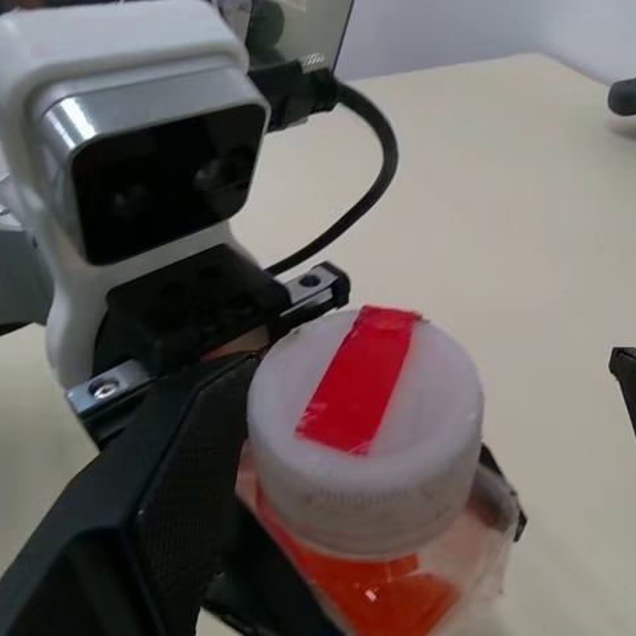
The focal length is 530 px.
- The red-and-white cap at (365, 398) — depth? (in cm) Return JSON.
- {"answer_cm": 8.9}
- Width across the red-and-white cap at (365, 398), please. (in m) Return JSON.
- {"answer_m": 0.039}
